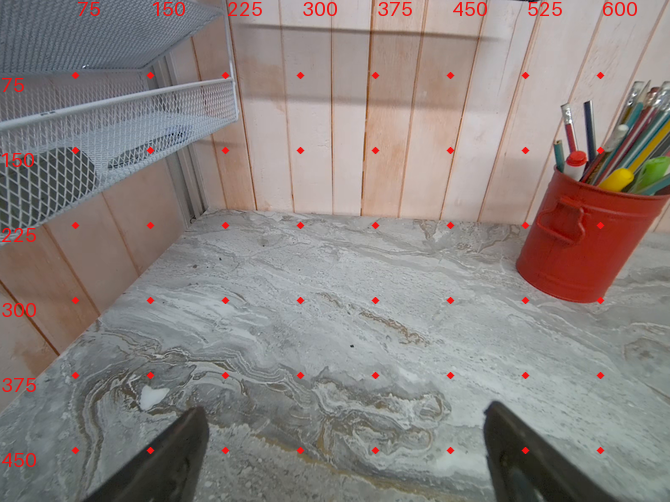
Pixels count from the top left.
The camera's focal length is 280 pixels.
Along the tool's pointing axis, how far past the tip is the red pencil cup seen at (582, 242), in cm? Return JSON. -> {"answer_cm": 18.7}
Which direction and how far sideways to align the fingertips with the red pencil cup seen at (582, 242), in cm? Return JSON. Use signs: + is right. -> {"right_cm": 23.0}
